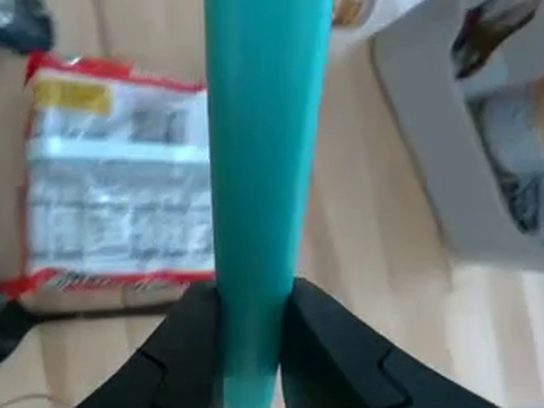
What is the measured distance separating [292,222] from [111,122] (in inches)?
7.36

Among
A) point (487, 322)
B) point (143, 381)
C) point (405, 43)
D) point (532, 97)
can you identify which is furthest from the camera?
point (487, 322)

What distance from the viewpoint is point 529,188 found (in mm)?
355

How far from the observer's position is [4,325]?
0.23 metres

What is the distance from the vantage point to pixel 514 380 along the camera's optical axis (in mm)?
421

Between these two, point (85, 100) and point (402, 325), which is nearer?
point (85, 100)

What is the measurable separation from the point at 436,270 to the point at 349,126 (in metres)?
0.12

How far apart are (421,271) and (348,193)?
0.255 ft

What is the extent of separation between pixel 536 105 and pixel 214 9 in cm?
29.9

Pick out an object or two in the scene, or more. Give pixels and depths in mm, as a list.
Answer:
- teal-handled utensil [272, 117]: 68 mm
- red snack packet [119, 170]: 250 mm

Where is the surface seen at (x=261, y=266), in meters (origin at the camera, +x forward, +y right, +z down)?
(0.087, -0.002, 0.010)

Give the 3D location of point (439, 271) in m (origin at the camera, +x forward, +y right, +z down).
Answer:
(0.395, 0.114, 0.047)

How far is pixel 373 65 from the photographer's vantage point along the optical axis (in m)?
0.38

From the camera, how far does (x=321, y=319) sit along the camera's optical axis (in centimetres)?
8.9

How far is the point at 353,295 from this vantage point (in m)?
0.35

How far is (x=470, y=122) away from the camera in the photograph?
34.1 centimetres

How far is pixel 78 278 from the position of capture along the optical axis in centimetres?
24.2

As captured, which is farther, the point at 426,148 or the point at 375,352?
the point at 426,148
